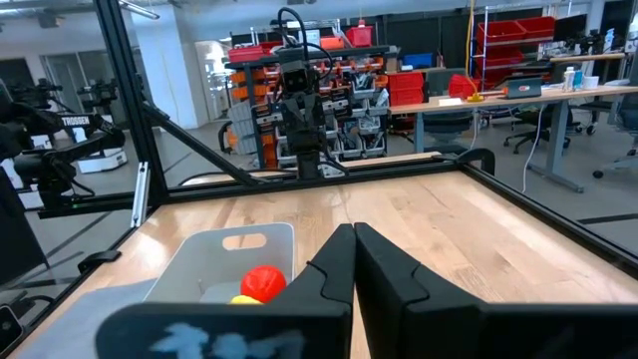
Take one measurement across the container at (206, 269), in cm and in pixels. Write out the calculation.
Real size ≈ 15.1 cm
Edges: (162, 273), (293, 257)
Size in the image = √((293 − 162)² + (273 − 257)²) = 132 px
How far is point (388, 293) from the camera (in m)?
0.067
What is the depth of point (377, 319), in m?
0.075
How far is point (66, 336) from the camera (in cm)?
36.1
